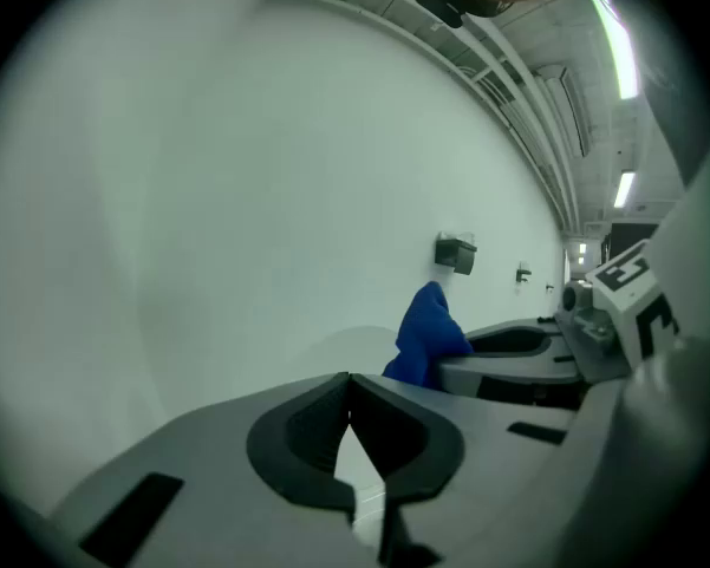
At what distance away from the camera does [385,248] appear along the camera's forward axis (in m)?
0.64

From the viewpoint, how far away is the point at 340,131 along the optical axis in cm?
51.7

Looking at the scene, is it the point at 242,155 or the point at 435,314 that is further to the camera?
the point at 242,155

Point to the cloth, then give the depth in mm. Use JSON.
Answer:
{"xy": [427, 335], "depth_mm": 119}

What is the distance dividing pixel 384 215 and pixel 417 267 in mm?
252

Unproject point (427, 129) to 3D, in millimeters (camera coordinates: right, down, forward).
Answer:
(360, -760, 688)

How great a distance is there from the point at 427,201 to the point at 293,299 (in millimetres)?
670

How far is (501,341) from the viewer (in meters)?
0.13

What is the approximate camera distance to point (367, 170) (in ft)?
1.89

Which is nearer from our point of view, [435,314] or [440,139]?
[435,314]

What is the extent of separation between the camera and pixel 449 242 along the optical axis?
2.269 ft

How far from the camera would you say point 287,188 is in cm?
47.0

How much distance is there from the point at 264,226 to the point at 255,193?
3.96 inches

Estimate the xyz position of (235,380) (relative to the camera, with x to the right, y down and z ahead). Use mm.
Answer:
(-371, 304, 451)

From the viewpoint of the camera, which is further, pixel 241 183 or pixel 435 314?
pixel 241 183

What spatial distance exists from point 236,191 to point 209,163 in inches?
5.02

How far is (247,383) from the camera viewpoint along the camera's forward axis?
0.47 m

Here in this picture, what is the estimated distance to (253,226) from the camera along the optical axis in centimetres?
44.1
